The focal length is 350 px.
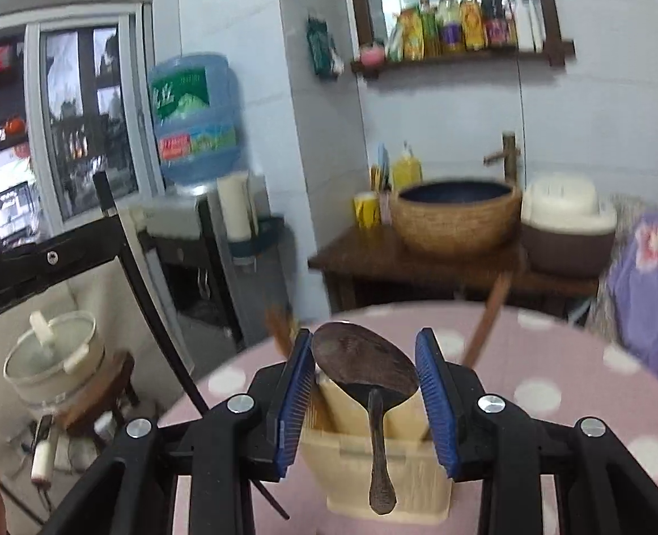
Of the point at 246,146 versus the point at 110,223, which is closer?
the point at 110,223

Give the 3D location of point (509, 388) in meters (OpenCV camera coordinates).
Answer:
(0.253, 0.178, 0.430)

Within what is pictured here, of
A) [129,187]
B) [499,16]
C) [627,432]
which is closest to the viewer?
[627,432]

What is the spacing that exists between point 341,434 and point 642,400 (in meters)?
0.418

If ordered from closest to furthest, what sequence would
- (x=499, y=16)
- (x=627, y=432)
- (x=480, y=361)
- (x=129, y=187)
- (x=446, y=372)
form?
(x=446, y=372) → (x=627, y=432) → (x=480, y=361) → (x=499, y=16) → (x=129, y=187)

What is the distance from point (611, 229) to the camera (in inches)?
21.47

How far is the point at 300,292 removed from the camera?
3.947ft

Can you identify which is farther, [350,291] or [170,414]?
[350,291]

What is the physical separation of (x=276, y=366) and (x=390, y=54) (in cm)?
116.6

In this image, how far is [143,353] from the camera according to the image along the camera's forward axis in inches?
42.36

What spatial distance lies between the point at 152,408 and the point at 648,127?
1.602 metres

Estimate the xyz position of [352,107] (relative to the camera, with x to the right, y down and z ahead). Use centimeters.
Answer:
(7.7, -57.7, 116.4)

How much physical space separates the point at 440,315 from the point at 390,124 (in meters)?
0.821

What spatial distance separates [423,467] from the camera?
0.766 ft

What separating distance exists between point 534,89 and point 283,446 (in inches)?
46.79

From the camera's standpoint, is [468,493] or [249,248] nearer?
[468,493]

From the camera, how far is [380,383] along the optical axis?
0.117m

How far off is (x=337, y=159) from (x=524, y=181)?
640mm

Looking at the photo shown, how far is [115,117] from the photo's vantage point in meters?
0.981

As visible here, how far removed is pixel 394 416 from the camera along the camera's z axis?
0.983 ft

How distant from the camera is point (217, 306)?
1033mm

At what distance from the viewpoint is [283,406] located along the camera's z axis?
8.5cm

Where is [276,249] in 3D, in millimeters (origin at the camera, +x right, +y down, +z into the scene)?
(-177, -61, 1163)
